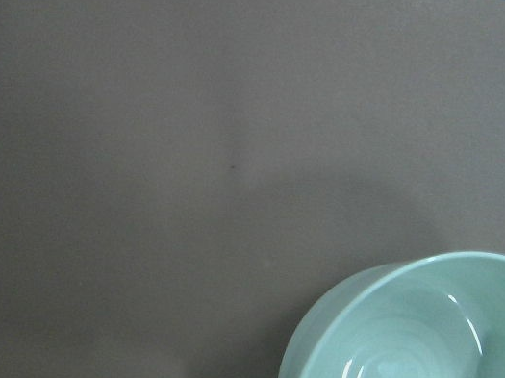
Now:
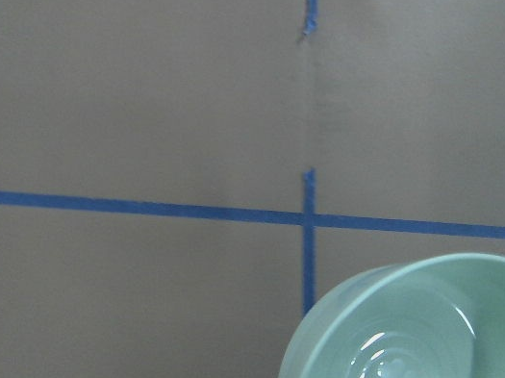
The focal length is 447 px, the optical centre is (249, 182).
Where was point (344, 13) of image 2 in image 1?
out of view
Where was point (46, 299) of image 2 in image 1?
out of view
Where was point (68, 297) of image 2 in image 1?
out of view
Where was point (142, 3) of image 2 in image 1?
out of view
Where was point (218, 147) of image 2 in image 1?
out of view
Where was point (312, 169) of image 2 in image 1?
out of view
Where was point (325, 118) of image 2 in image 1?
out of view
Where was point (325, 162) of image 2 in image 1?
out of view
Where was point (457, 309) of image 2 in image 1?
moved
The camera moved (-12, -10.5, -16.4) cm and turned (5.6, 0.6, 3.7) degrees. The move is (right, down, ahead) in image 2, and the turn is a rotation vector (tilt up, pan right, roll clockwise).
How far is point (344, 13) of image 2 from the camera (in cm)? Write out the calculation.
Same point in image 1: out of view, so can't triangulate
Depth ≈ 37.0 cm
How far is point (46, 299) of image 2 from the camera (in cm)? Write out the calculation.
Same point in image 1: out of view, so can't triangulate
Depth ≈ 30.7 cm
